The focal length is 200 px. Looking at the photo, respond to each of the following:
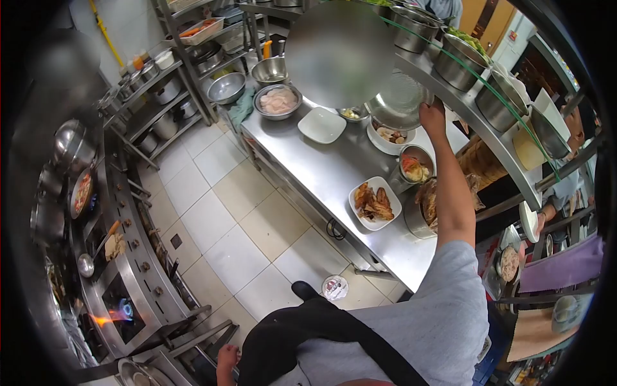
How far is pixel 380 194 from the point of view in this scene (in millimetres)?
615

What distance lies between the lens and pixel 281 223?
4.742 ft

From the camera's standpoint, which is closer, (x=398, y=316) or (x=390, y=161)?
(x=398, y=316)

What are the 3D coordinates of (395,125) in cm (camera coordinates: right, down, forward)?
(32.5, -24.2, 66.1)

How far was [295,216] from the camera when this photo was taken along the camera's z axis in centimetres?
143.9

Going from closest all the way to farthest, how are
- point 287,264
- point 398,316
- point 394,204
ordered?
point 398,316 → point 394,204 → point 287,264

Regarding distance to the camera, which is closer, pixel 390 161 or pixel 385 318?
pixel 385 318

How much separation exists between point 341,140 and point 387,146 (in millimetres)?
176

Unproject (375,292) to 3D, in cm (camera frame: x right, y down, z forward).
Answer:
(50.7, 78.0, 130.5)

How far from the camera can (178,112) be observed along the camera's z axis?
144.3 cm

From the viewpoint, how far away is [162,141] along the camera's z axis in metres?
1.524

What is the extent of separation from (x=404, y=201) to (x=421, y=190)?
5.50 inches

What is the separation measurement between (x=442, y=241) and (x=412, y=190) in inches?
14.01

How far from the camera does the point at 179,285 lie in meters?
1.085

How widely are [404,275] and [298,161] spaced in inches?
46.13

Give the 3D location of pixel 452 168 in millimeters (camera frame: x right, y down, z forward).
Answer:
(312, -47, 343)

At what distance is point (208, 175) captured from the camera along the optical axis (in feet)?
5.325

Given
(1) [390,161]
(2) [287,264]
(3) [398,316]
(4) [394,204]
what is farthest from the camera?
(2) [287,264]

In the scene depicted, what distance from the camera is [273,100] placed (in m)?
0.702

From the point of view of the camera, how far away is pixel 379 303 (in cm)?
130.5

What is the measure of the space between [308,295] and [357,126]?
46.31 inches

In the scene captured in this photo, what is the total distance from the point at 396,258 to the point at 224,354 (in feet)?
2.205
